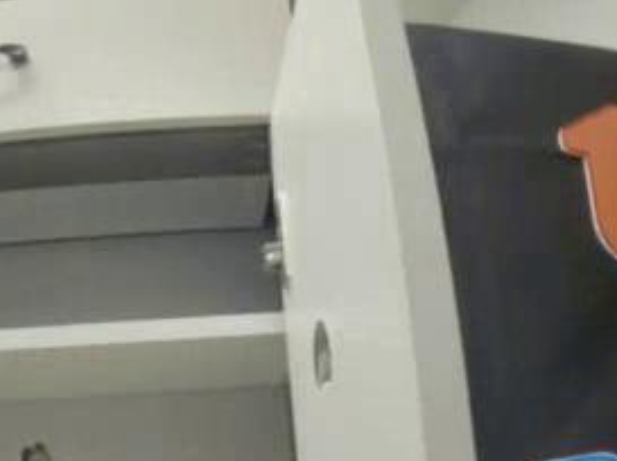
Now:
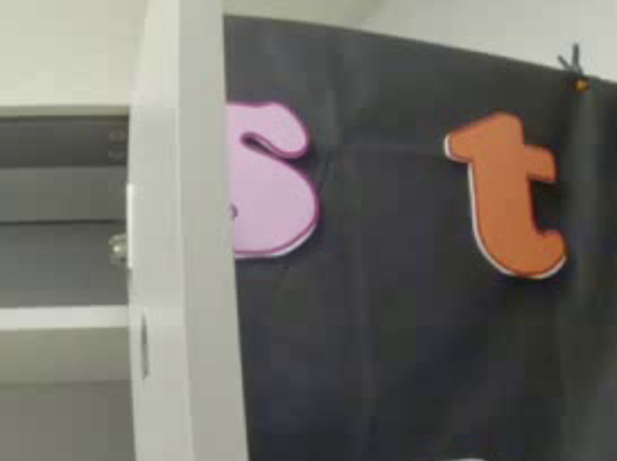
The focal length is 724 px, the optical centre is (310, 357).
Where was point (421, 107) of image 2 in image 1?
[531, 102]
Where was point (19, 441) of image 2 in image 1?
[160, 448]
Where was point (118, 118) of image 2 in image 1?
[256, 127]
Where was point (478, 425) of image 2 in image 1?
[605, 419]
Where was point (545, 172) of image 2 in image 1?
out of view
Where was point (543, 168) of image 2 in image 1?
out of view
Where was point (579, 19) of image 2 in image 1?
out of view
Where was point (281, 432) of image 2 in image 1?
hidden
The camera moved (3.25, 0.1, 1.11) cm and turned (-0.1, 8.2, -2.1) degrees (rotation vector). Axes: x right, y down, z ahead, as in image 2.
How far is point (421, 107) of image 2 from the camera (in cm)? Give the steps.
In image 1: (531, 102)
Lens distortion: too large to triangulate
Depth by eye ≈ 95.5 cm
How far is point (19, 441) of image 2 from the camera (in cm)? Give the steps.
In image 1: (160, 448)
Lens distortion: too large to triangulate
Depth by eye ≈ 66.0 cm
